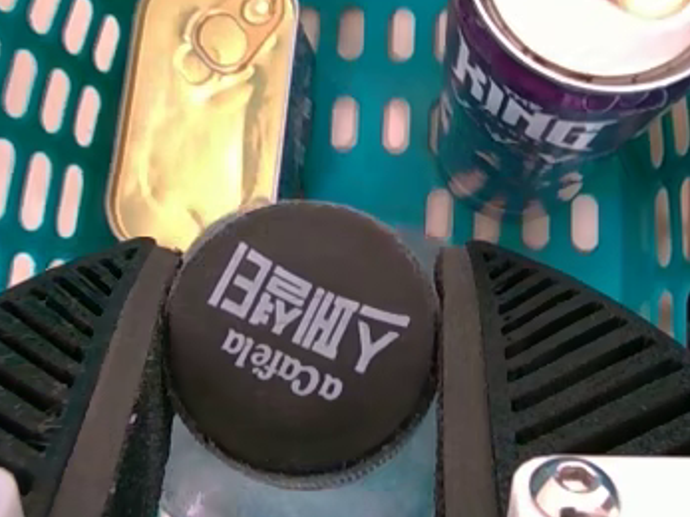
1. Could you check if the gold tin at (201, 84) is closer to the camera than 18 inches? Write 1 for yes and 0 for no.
1
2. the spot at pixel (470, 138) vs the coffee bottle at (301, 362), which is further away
The spot at pixel (470, 138)
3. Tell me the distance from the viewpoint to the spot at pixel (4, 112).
9.3 inches
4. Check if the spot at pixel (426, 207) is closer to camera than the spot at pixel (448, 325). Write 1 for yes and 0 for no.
0
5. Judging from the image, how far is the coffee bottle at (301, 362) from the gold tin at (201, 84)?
6.7 inches
